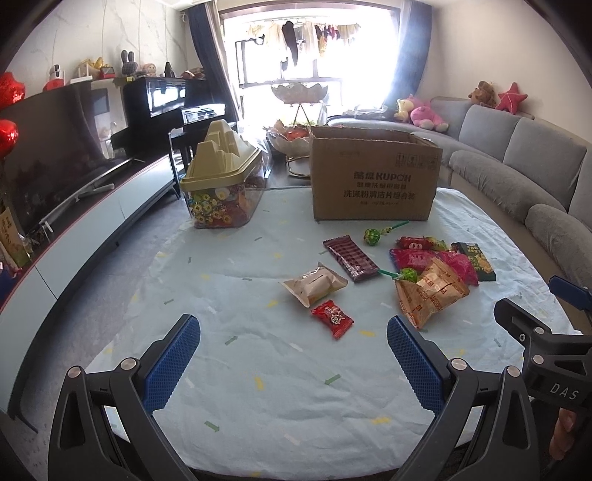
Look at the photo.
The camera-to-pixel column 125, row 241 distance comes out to 48 in.
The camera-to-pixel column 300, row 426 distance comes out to 6 in.
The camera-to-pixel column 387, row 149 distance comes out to 12 in.
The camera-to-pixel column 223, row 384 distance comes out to 7 in.
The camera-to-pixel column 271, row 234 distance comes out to 15 in.
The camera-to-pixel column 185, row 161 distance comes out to 76 in.
